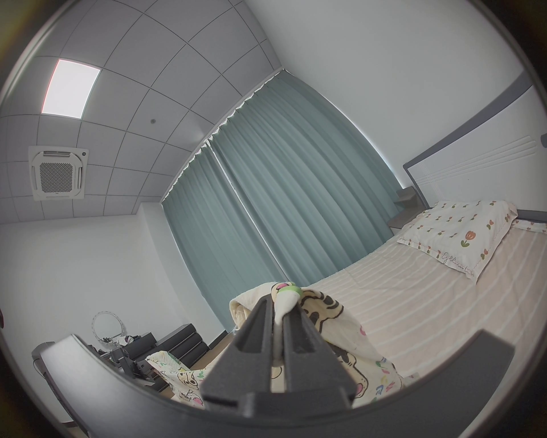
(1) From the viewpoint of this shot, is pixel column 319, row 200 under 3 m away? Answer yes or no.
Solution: Yes
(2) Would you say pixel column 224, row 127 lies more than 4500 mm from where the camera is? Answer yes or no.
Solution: No
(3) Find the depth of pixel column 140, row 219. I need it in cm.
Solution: 227.8
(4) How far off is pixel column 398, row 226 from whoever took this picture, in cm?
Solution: 112.9
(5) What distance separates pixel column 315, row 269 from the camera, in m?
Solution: 1.596
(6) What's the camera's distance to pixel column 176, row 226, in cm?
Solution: 247.9
